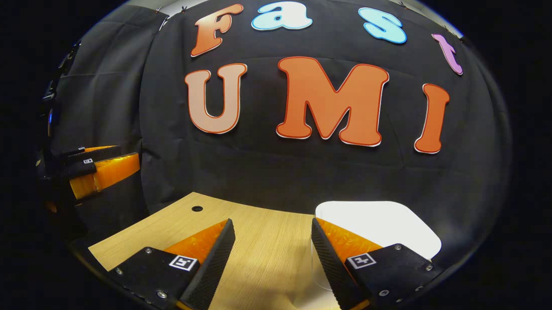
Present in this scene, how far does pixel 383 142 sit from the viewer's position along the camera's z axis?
44.2cm

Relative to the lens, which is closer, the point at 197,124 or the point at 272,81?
the point at 272,81

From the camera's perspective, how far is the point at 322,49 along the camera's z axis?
382 mm

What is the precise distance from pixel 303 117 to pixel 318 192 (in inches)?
12.43

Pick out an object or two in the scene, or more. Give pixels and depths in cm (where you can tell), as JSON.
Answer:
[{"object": "bin", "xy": [384, 224]}, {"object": "cloth wall", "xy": [269, 179], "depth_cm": 61.0}]

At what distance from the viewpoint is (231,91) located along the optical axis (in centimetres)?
51.2

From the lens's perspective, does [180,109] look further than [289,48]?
Yes

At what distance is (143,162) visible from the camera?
555 mm

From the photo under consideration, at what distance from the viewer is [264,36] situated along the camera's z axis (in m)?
0.407

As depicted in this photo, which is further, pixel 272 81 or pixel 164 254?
pixel 272 81

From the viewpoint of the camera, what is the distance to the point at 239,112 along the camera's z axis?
1.752 ft

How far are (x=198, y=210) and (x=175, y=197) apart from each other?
7.96 inches

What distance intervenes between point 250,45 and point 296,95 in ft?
0.883

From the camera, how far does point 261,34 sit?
0.406 m

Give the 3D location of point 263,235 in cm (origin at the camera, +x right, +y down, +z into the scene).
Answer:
(-4.3, 32.6, 50.9)

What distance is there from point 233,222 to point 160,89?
715 mm

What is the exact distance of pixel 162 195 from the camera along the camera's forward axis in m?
0.649

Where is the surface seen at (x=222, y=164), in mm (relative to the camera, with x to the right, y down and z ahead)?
(-224, 44, 647)
